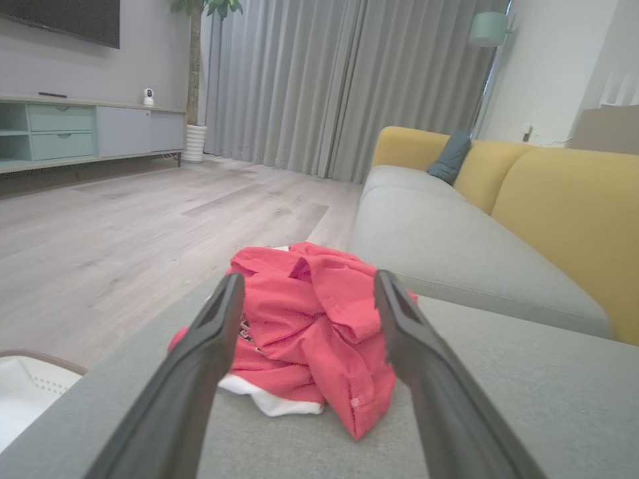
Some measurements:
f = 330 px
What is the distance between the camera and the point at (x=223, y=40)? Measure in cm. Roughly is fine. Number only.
366

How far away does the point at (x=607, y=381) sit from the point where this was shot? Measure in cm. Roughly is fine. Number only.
37

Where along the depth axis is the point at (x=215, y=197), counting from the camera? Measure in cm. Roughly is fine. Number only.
226

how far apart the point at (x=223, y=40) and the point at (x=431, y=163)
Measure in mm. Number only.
2725

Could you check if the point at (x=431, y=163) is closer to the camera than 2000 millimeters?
No

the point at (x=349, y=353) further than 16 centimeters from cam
Yes

